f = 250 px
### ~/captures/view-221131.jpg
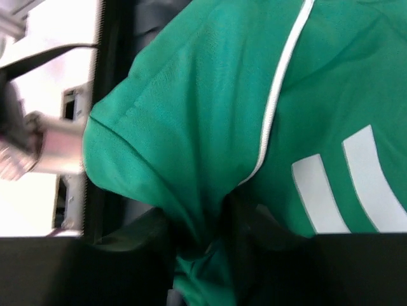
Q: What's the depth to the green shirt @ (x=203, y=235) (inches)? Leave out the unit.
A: 4.7
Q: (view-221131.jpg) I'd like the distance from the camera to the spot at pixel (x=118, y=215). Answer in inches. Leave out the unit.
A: 6.2
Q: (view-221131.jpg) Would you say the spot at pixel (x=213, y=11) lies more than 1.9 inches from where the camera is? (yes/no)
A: Yes
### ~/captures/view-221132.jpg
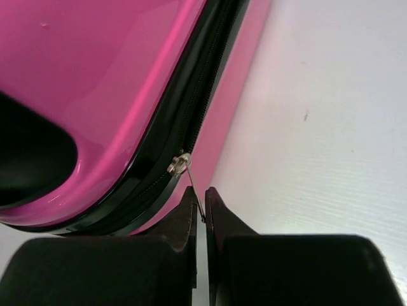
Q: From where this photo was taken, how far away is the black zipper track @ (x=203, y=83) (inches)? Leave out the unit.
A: 5.8
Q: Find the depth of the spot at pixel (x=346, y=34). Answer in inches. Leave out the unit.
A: 11.5
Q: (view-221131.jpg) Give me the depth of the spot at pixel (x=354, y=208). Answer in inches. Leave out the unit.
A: 4.5
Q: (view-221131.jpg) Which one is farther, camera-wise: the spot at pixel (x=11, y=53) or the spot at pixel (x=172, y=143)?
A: spot at pixel (x=11, y=53)
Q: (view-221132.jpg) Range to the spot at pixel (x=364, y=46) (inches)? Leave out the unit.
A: 11.0
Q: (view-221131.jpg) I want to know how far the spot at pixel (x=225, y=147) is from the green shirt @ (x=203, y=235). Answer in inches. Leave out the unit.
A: 1.7
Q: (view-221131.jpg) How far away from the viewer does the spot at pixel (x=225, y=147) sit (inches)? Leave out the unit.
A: 4.4
